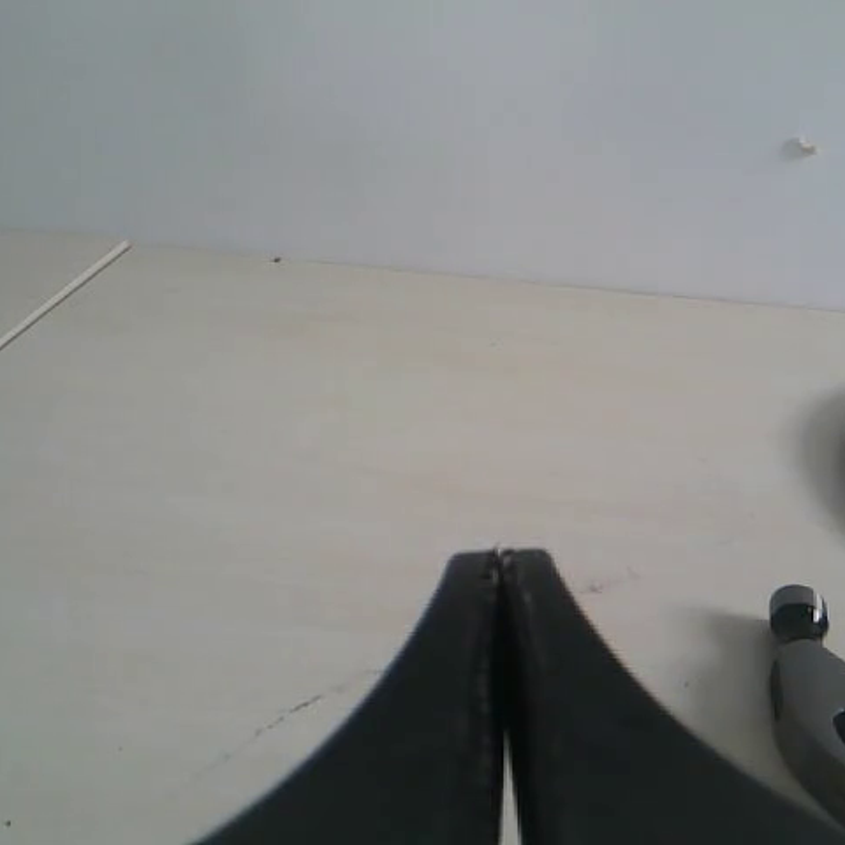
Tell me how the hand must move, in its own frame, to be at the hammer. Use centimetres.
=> 12.3 to the right; 14.6 down; 15.1 forward
